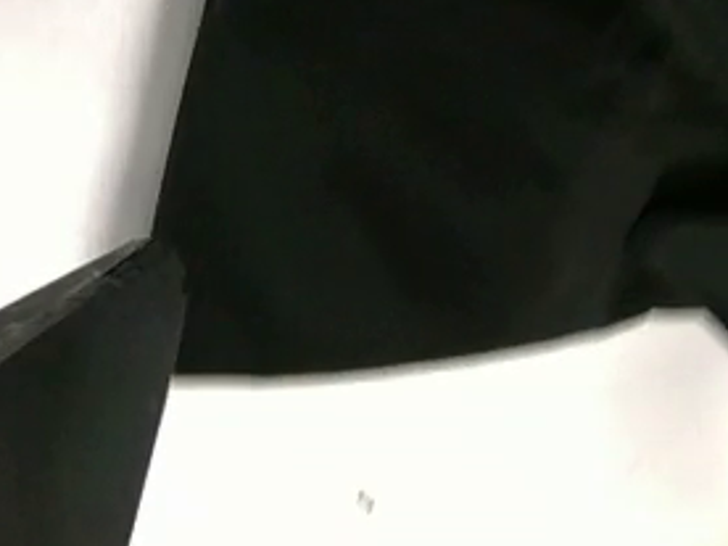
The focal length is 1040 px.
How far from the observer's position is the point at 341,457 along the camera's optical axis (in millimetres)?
331

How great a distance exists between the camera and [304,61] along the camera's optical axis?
0.217 metres

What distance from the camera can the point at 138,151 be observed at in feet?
0.769

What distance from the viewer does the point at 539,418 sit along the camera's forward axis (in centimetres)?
35.9

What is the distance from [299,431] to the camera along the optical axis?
315mm

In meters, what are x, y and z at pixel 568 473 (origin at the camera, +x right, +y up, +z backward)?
(0.076, -0.074, -0.388)

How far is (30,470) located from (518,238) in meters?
0.170

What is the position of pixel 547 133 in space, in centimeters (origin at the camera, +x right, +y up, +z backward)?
(4.4, 3.3, -24.1)

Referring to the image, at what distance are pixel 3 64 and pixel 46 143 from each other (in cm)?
2.1

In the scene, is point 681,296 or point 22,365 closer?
point 22,365

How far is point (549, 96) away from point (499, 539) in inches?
8.56

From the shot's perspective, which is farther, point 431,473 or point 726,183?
point 431,473

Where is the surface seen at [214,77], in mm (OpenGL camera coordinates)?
(-30, 40, -216)

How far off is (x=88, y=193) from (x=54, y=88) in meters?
0.028

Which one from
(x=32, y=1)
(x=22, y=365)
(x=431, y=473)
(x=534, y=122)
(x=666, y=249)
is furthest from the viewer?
(x=431, y=473)

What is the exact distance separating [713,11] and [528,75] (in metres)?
0.046

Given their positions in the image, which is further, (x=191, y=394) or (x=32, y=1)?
(x=191, y=394)

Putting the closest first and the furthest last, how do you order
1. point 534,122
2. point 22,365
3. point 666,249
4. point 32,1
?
point 22,365, point 32,1, point 534,122, point 666,249

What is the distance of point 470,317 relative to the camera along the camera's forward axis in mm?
280

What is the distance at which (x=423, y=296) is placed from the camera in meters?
0.269

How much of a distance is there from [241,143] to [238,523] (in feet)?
0.489

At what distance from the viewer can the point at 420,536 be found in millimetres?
377

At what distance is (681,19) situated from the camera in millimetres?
224
